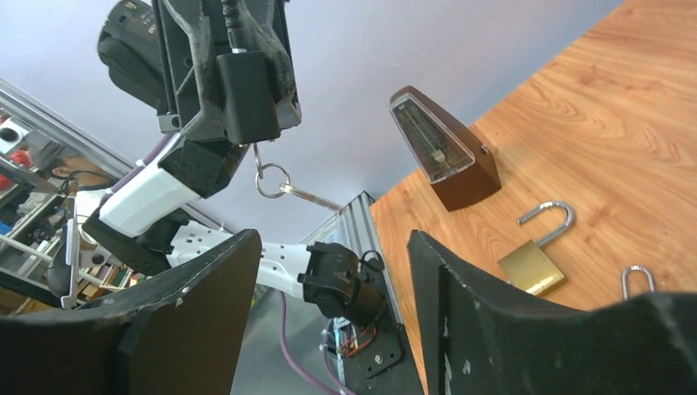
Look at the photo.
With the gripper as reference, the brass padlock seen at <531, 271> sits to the right.
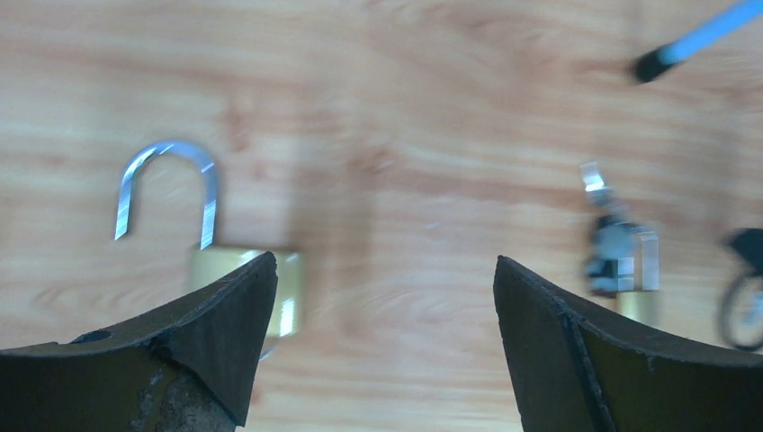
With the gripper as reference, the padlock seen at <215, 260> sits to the left.
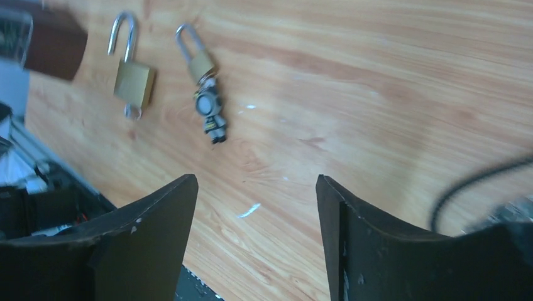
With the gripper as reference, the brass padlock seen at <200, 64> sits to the left.
